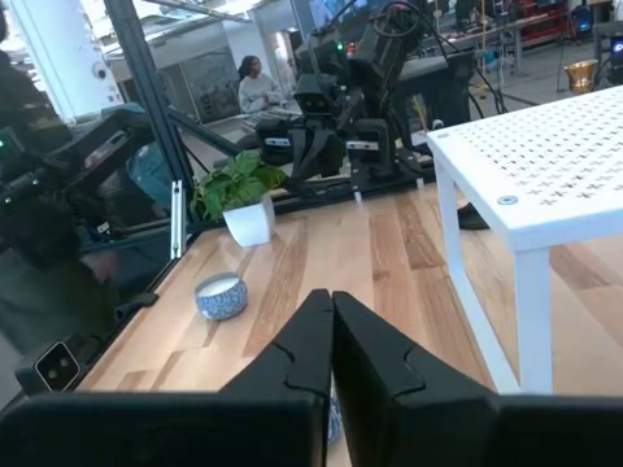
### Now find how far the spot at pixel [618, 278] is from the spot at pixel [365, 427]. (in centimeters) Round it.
40 centimeters.

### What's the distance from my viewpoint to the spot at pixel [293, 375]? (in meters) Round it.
0.06 meters.

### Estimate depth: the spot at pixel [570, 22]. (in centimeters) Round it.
443 centimeters.

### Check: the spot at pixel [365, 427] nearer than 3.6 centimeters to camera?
No.

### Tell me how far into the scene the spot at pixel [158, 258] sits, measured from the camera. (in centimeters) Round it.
84 centimeters.

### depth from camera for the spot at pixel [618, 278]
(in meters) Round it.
0.38 meters.

